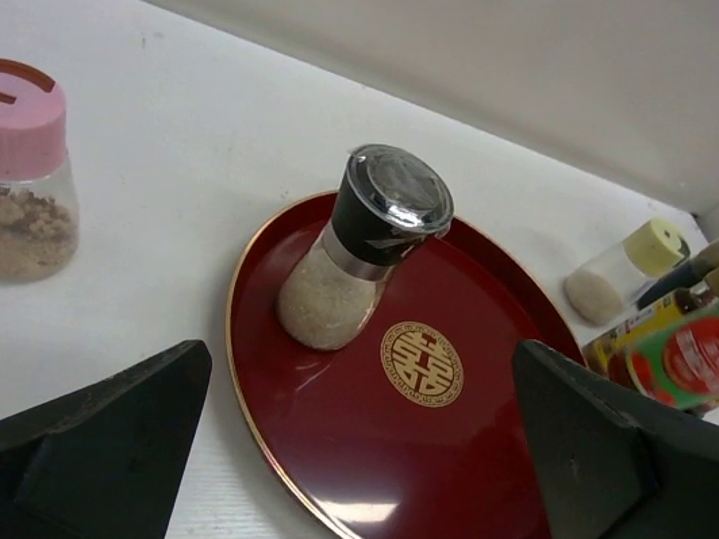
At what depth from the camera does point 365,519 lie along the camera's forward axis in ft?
0.971

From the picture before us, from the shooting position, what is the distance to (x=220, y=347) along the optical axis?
0.328m

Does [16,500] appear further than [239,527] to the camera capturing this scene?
No

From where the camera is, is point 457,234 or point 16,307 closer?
point 16,307

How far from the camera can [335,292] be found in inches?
12.43

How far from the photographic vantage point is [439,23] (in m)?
0.587

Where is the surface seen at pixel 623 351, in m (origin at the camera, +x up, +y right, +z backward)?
(-0.059, 0.189, -0.367)

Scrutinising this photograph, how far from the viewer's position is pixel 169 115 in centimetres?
43.4

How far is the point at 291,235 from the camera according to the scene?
40.4cm

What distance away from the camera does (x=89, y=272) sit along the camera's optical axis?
322 millimetres

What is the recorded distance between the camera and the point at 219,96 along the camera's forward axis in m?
0.475

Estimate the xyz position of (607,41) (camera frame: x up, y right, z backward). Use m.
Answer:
(0.264, 0.287, -0.608)

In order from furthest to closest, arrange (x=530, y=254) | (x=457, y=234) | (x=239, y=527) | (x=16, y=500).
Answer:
(x=530, y=254) → (x=457, y=234) → (x=239, y=527) → (x=16, y=500)

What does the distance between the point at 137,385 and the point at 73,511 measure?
0.027m

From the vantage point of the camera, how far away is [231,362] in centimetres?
29.5

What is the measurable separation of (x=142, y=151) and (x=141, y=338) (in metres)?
0.158

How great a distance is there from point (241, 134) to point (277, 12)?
0.195 metres

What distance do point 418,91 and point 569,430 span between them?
603 millimetres

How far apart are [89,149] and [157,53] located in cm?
14.4

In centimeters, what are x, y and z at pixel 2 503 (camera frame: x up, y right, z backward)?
(-3.1, -4.7, -6.8)

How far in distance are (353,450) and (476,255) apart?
0.770ft

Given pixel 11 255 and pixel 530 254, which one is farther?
pixel 530 254

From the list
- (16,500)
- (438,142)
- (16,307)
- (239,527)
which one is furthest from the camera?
(438,142)
